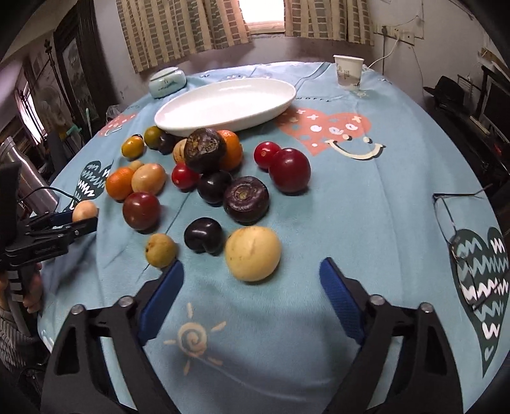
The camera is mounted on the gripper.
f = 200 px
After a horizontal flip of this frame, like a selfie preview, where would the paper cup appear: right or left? Left.
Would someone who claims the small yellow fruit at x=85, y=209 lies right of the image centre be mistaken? Yes.
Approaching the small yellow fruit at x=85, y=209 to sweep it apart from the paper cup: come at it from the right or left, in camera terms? Right.
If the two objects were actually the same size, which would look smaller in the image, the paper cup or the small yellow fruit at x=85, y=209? The paper cup.
